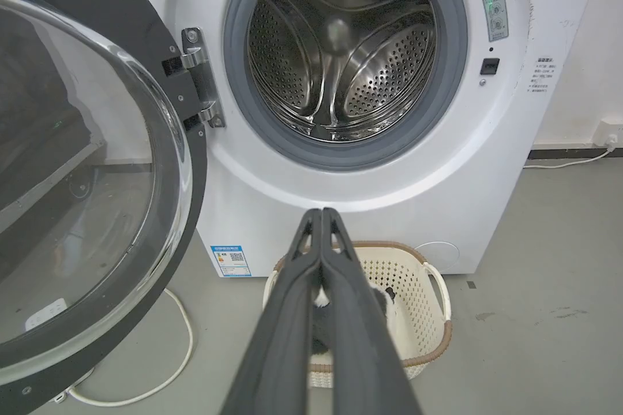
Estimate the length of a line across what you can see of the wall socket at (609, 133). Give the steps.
True span ≈ 10.9 cm
Endpoints: (603, 146), (619, 117)
Span in the image = sqrt((619 - 603)^2 + (146 - 117)^2) = 33 px
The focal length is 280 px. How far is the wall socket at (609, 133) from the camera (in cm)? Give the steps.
Distance = focal length * true span / span in the image = 280 * 10.9 / 33 = 92.5 cm
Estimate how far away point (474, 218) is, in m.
0.534
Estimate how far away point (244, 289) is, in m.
0.681
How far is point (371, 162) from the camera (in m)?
0.485
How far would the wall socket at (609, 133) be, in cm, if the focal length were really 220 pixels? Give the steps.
Distance = focal length * true span / span in the image = 220 * 10.9 / 33 = 72.7 cm
